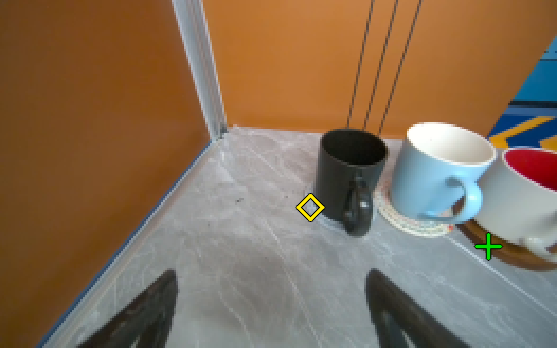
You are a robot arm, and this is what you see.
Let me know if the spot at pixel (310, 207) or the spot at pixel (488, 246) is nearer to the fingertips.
spot at pixel (310, 207)
